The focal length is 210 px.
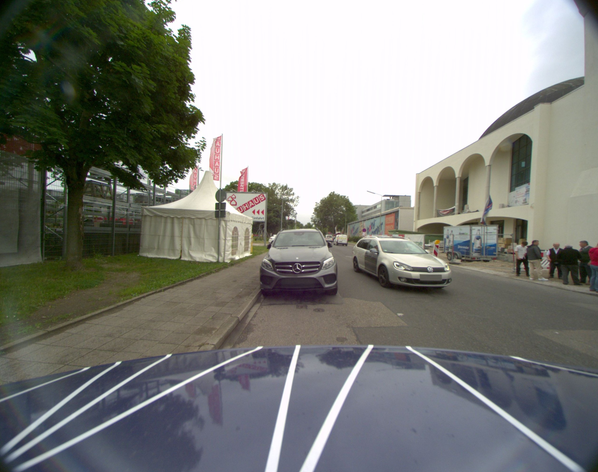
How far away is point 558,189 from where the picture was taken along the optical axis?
15.1 m

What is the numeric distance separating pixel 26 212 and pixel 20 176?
107 cm

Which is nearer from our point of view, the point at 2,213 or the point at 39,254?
the point at 2,213

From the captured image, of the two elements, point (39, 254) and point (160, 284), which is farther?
point (39, 254)

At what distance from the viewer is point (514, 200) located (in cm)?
1976

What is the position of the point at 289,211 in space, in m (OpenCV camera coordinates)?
(-3.34, -8.12, 71.83)

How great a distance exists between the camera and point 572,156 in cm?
1438

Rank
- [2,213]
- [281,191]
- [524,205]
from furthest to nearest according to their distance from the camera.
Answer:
1. [281,191]
2. [524,205]
3. [2,213]

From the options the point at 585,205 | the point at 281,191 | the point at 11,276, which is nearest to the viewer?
the point at 11,276

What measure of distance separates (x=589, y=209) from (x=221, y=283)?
68.2 feet

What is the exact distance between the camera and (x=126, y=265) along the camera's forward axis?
832 cm

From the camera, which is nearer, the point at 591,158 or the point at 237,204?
the point at 591,158

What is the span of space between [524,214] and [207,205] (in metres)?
23.1

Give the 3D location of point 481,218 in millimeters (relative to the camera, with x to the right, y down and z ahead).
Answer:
(18129, -1712, 21494)

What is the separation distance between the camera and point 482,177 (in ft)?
76.7

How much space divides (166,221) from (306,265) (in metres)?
7.97

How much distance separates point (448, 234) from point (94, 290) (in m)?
20.3

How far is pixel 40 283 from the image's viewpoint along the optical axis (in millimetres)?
5033

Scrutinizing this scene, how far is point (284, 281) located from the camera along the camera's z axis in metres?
4.79

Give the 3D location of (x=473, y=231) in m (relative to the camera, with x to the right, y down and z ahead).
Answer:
(11.51, -0.32, 14.22)

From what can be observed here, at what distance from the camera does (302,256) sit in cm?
538

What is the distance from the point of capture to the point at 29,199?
6.59 m

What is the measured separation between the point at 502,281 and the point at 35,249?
1710cm
